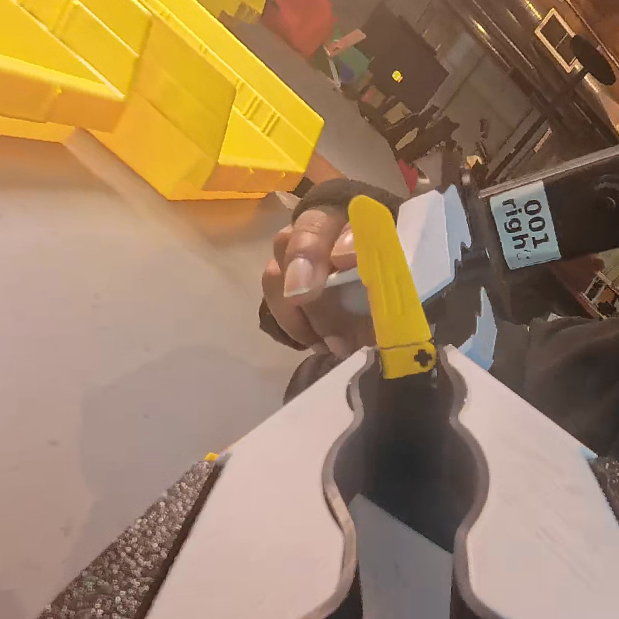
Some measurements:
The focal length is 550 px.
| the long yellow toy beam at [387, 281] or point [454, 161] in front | the long yellow toy beam at [387, 281] |
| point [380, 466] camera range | 30.4 cm |
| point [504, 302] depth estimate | 26.0 cm |
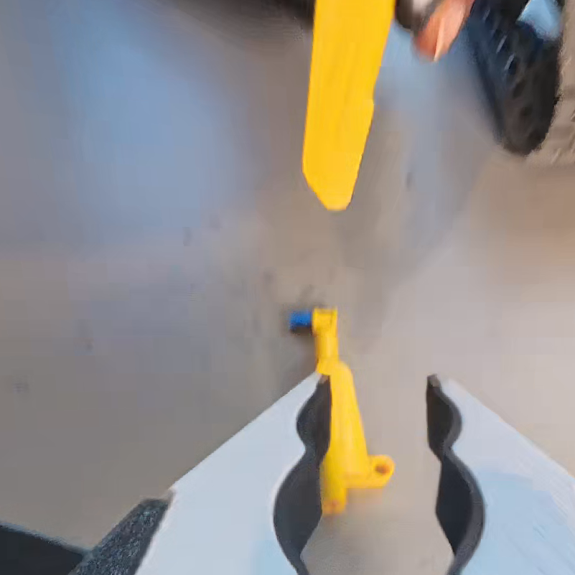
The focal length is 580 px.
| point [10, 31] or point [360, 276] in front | point [360, 276] |
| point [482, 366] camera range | 20.3 cm |
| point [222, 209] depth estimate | 23.9 cm |
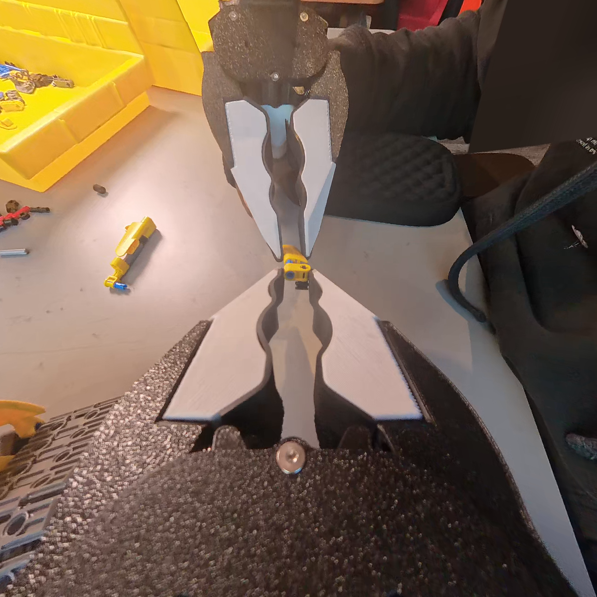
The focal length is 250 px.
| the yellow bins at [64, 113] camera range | 24.0 cm |
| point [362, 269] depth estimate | 22.6 cm |
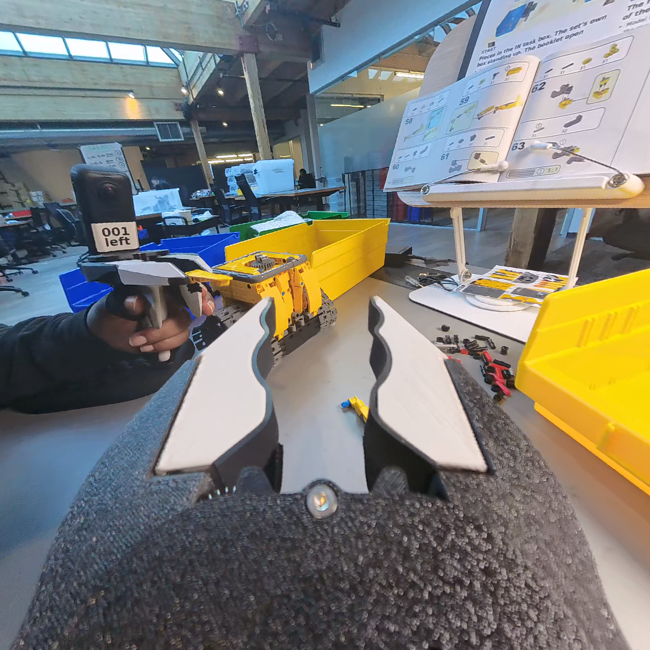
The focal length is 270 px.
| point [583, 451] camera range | 19.8 cm |
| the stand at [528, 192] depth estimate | 28.6 cm |
